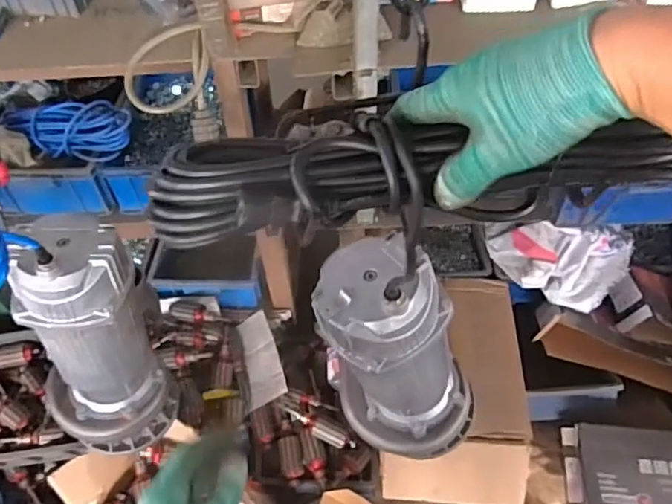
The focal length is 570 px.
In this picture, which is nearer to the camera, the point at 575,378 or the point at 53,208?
the point at 53,208

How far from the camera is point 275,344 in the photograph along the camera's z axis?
4.908ft

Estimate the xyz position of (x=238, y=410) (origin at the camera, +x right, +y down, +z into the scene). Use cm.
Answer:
(-24.8, 40.2, 142.8)

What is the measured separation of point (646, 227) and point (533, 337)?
2.034 feet

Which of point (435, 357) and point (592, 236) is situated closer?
point (435, 357)

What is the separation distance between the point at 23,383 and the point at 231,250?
63.7 centimetres

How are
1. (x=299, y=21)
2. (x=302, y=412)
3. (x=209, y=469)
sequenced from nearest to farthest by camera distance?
(x=209, y=469) → (x=299, y=21) → (x=302, y=412)

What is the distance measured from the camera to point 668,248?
174.8 centimetres

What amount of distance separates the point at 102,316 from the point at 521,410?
99.2 cm

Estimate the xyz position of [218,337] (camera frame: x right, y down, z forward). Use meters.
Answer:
(-0.312, 0.226, 1.496)

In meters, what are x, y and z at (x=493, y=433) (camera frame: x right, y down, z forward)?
(0.338, 0.389, 1.241)

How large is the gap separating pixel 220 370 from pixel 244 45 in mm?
827

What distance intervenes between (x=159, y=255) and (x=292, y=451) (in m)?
0.641

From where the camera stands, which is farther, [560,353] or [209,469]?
[560,353]

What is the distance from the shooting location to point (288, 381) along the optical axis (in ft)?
4.715

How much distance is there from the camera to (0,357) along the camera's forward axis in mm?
1398

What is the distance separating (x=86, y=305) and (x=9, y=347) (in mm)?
1022

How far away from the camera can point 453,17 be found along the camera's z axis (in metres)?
1.081

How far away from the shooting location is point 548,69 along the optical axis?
11.72 inches

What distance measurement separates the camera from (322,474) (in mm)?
1375

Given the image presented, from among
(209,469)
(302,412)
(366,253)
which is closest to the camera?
(209,469)

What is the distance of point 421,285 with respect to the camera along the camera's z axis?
22.16 inches

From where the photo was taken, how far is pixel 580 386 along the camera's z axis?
1448mm
